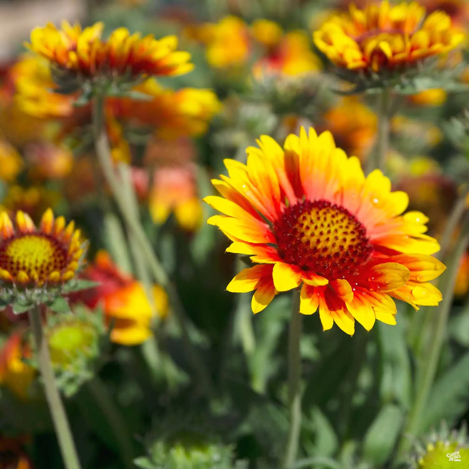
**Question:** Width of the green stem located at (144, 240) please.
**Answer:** 4 millimeters.

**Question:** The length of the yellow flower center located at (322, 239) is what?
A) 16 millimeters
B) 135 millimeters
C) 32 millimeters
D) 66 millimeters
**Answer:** C

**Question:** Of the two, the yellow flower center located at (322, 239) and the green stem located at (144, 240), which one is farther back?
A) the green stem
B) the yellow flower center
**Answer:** A

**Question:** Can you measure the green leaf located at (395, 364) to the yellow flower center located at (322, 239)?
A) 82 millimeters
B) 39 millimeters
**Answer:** A

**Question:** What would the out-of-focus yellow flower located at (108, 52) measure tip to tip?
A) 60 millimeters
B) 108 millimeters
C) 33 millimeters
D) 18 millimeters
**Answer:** A

